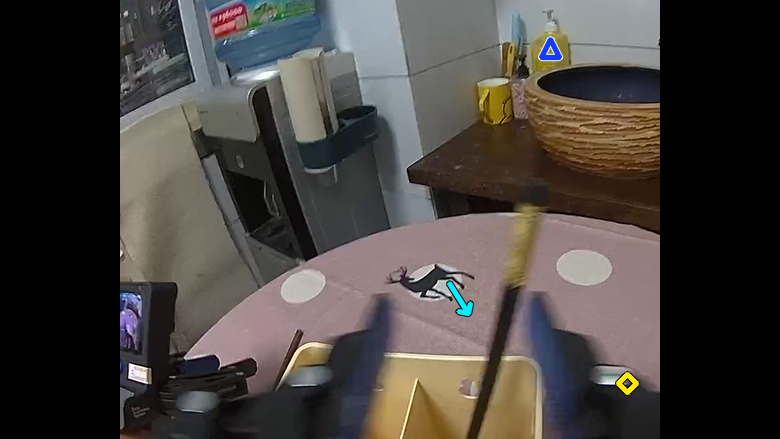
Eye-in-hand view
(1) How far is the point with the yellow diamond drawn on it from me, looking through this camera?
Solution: 0.067 metres.
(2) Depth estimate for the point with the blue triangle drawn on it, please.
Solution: 0.828 metres.
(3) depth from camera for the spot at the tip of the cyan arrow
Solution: 0.423 metres.
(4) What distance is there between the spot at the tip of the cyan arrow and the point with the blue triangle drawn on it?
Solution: 0.734 metres.
